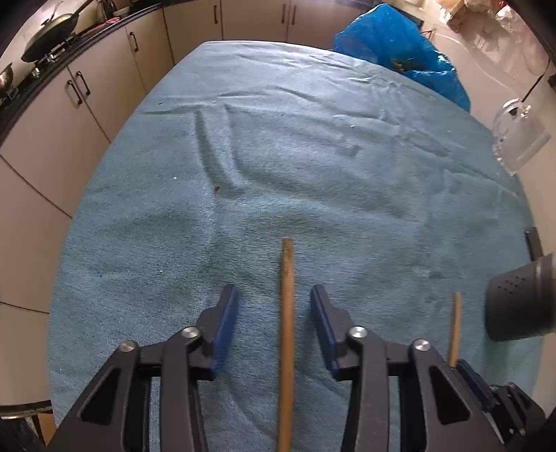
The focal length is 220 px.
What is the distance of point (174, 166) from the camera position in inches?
6.20

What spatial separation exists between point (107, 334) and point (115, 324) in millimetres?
12

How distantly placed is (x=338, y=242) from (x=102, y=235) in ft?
0.584

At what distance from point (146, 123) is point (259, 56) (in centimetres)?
19.4

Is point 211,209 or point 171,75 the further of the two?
point 171,75

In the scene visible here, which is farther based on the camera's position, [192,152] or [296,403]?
[192,152]

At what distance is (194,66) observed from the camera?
230 millimetres

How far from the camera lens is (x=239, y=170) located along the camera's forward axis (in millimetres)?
161

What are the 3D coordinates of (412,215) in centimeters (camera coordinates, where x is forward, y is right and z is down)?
(16.1, 11.5, -1.0)

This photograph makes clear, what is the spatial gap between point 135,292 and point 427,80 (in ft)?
1.930

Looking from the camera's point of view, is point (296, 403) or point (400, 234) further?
point (400, 234)

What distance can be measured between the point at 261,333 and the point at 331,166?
0.135 m

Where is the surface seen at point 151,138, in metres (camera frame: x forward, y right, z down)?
(0.169, -0.119, -0.084)

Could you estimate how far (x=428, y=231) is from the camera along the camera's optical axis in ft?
0.514

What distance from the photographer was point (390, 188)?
6.67 inches

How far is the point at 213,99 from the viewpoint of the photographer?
196 millimetres

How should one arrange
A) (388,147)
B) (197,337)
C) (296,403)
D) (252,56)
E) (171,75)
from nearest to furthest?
(197,337) < (296,403) < (388,147) < (171,75) < (252,56)

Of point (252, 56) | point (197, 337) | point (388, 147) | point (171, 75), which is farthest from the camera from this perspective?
point (252, 56)

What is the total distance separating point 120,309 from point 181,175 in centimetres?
10.8

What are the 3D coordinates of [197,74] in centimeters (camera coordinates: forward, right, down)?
(22.0, -10.3, -20.0)

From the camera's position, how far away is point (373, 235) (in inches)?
5.88

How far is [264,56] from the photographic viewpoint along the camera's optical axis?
25.0cm

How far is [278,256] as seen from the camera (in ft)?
0.449
